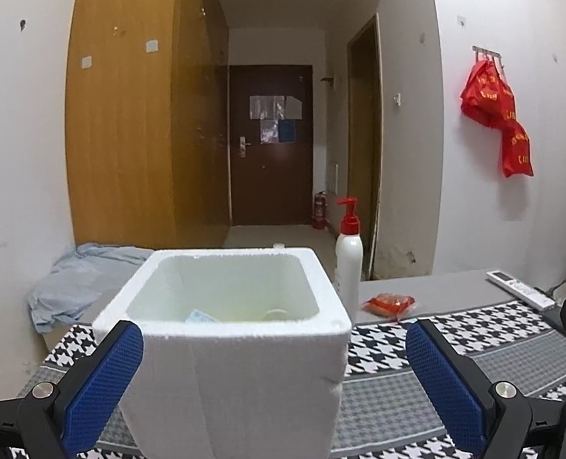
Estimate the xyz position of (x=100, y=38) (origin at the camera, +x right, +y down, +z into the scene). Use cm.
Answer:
(-89.7, -95.6, 117.7)

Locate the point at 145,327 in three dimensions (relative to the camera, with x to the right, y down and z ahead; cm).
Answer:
(-9.0, 6.5, 19.0)

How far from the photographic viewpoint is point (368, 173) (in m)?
2.871

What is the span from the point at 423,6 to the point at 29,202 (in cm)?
213.2

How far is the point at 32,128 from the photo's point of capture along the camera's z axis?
1.012 meters

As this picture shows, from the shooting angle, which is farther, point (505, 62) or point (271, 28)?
point (271, 28)

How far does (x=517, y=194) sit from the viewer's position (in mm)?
1415

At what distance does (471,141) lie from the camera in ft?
4.358

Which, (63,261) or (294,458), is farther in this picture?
(63,261)

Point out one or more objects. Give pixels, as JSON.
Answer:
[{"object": "pale blue mask", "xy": [200, 317]}]

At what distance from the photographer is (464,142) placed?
1329 millimetres

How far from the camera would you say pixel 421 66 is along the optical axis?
1.439 metres

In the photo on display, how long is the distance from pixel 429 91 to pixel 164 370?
1.671m

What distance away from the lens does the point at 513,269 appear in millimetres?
1528

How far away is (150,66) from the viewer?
4.097 feet

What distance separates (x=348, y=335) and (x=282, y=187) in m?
3.848

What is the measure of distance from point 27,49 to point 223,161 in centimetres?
261.7

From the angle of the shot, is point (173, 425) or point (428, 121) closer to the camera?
point (173, 425)
